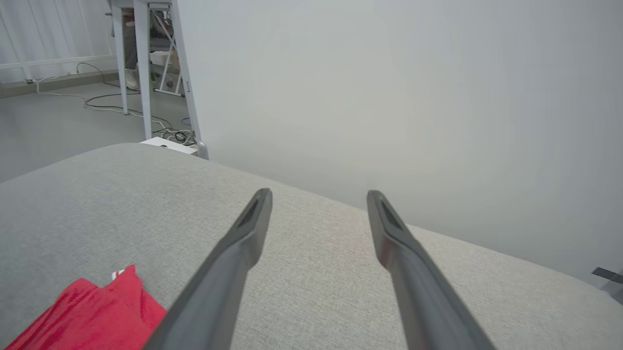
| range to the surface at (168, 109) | 199.8 cm |
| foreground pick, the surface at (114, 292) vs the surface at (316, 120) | the surface at (114, 292) |
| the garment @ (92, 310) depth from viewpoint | 21.1 cm |
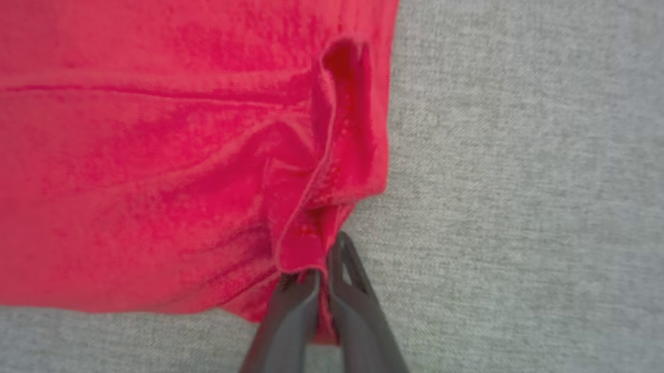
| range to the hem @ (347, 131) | 9.5 cm |
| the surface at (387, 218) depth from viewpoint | 10.1 cm |
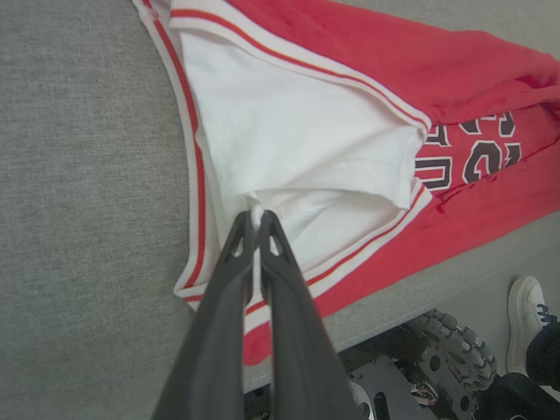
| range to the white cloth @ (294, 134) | 14.1 cm |
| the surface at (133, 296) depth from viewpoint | 12.9 cm |
